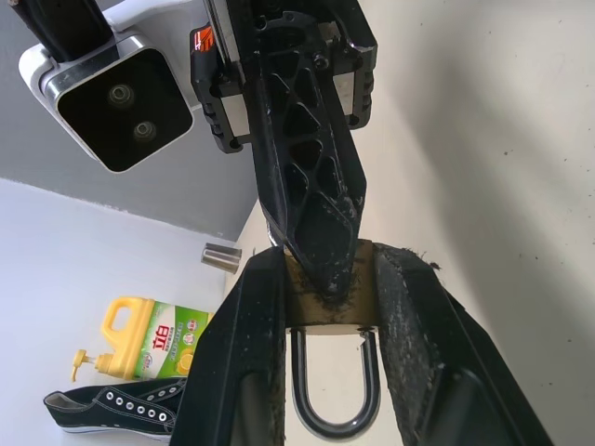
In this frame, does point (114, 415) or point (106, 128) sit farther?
point (114, 415)

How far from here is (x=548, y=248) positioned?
0.473ft

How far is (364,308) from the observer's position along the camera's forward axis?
0.088m

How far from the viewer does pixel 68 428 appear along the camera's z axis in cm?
63.4

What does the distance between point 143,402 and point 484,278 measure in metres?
0.642

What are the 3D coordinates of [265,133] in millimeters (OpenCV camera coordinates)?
(-9, -26, 106)

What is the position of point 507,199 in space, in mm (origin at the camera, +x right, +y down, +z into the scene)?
(99, -11, 170)

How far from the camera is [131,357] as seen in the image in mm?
688

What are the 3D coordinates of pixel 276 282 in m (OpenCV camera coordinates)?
(-0.004, 0.012, 0.075)

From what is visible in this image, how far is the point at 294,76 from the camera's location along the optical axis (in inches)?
4.23

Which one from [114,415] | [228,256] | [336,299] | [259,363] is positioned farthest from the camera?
[228,256]

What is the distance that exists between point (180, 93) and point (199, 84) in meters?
0.025

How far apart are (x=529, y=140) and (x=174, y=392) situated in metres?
0.666

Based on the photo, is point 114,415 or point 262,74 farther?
point 114,415

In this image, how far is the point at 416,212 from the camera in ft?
0.770

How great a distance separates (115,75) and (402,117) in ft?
0.715

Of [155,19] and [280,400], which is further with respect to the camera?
[155,19]

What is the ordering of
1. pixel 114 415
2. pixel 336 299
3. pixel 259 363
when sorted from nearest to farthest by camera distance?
pixel 259 363 < pixel 336 299 < pixel 114 415

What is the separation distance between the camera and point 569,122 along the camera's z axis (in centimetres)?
15.0

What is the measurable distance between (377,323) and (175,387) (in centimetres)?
66.7

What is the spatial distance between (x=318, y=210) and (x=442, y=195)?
5.79 inches

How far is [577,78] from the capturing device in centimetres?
15.1

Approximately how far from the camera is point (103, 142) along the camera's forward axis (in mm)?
138
